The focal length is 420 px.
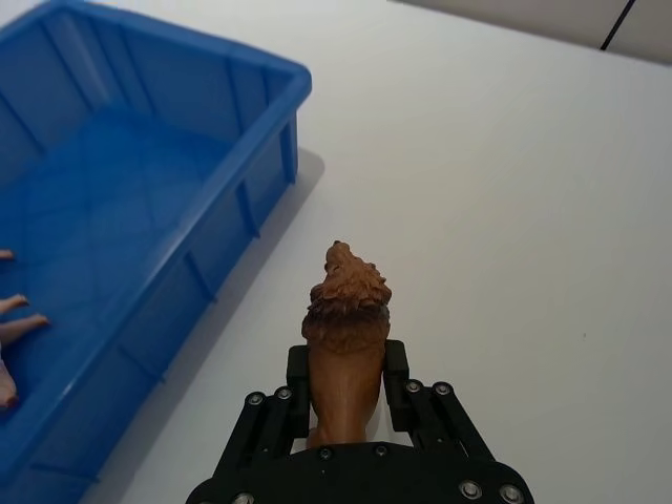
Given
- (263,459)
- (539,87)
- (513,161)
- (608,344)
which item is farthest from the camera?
(539,87)

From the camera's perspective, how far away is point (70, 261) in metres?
0.23

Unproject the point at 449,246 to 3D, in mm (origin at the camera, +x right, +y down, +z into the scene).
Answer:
(70, -4, 252)

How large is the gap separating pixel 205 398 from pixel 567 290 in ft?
0.68

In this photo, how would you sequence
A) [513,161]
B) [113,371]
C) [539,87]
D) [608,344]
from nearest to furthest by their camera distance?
[113,371] < [608,344] < [513,161] < [539,87]

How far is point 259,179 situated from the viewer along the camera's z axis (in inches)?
8.74

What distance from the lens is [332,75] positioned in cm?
33.6

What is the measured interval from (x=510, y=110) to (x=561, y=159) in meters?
0.06

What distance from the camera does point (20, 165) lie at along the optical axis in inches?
10.17

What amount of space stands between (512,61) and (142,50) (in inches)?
11.47

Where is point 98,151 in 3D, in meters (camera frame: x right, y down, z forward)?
(-0.159, -0.068, 0.277)

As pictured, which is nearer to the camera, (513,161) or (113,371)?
(113,371)

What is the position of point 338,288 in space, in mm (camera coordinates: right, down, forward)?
(2, 13, 155)

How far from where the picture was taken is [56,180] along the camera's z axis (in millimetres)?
263

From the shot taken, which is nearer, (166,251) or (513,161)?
(166,251)

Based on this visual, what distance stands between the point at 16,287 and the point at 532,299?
0.29 m

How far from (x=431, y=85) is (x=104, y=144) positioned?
0.813 feet

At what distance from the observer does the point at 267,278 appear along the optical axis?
23.4cm

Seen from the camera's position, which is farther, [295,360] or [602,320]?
[602,320]

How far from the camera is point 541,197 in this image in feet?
0.90

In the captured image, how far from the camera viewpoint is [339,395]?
5.90 inches

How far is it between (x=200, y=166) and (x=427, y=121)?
0.552ft

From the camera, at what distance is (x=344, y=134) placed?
29.8 centimetres
